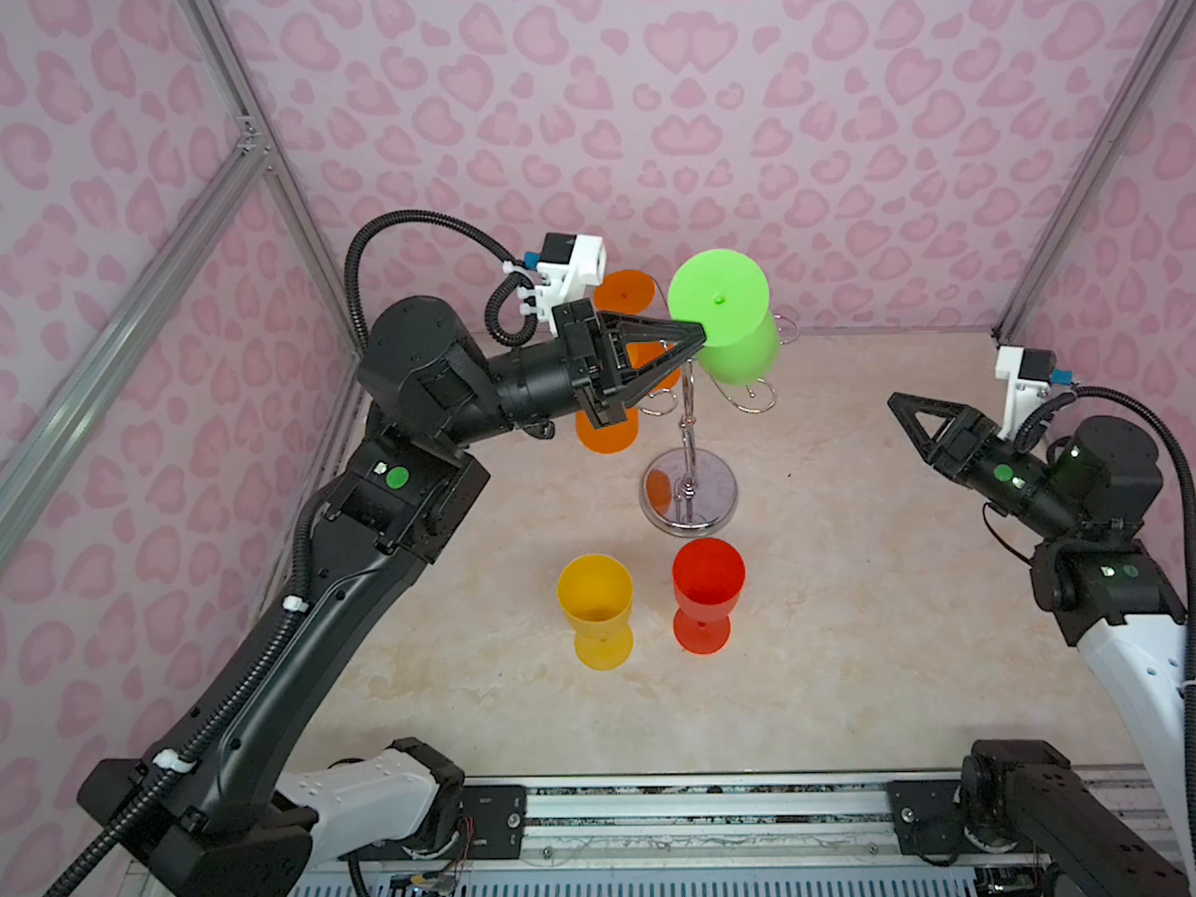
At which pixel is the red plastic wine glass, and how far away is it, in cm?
(708, 574), 77.1 cm
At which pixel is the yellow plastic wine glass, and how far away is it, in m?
(596, 591), 0.808 m
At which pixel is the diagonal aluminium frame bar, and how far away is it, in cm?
(187, 246), 77.9 cm
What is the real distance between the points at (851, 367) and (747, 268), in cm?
74.1
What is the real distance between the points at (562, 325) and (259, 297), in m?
0.726
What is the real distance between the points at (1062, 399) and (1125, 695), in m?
0.246
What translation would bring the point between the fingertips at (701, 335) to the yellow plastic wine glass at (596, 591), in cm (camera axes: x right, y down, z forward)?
-10.1, 27.9, 30.3
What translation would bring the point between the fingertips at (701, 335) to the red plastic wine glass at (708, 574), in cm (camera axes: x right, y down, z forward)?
2.9, 25.0, 26.7
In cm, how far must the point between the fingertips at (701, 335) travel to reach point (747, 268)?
6.0
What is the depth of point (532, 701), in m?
0.835
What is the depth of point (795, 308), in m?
1.232
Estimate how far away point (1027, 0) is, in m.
0.847
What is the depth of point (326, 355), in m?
1.167
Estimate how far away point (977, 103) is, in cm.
94.6
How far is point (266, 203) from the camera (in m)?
0.989
